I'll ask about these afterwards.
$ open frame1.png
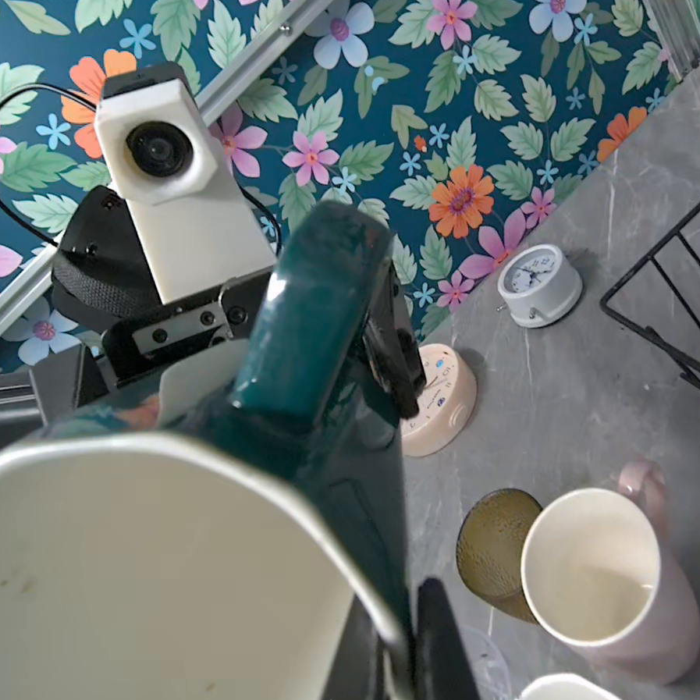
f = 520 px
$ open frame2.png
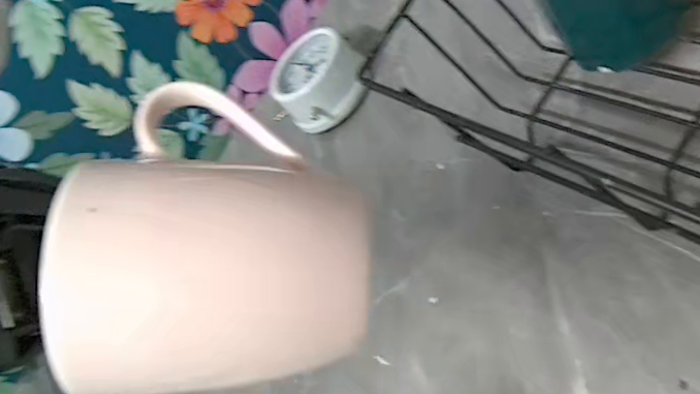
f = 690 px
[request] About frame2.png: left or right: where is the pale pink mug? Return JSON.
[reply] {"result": "left"}
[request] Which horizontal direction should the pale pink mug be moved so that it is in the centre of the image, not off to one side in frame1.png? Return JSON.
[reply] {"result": "left"}
